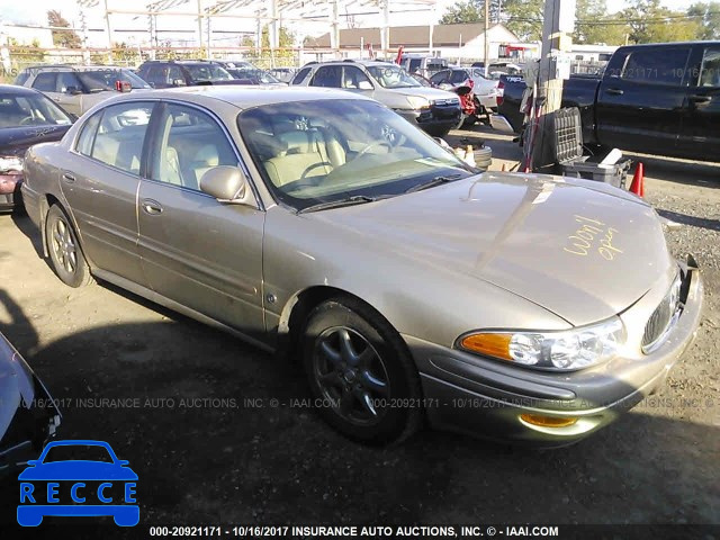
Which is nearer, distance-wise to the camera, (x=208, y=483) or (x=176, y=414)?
(x=208, y=483)

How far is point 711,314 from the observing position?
422 cm

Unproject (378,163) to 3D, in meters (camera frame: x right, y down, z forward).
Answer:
(0.11, -0.63, 3.54)

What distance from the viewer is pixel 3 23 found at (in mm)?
28750

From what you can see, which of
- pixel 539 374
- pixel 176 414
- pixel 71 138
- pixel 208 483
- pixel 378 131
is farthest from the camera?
pixel 71 138

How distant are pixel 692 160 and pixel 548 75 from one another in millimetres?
3683

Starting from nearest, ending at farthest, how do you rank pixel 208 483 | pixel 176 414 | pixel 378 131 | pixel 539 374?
pixel 539 374, pixel 208 483, pixel 176 414, pixel 378 131

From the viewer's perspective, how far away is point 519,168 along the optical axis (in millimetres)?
7543

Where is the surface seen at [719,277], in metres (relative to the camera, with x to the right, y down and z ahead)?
(2.92, 0.06, 4.87)

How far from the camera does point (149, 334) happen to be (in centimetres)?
410

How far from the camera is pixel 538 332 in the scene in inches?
88.4

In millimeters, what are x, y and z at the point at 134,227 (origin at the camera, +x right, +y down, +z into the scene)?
(-1412, -264, 3758)

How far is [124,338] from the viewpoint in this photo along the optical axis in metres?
4.09

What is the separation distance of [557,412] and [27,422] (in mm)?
2046

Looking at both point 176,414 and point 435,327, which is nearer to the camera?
point 435,327

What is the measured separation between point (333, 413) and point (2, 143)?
230 inches

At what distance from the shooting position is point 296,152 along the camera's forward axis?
337 cm

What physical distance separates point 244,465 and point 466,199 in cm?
174

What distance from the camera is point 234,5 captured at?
42656mm

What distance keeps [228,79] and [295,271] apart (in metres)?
14.5

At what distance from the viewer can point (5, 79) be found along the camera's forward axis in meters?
24.8

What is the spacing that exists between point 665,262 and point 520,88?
9.03 meters

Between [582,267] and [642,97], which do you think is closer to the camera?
[582,267]
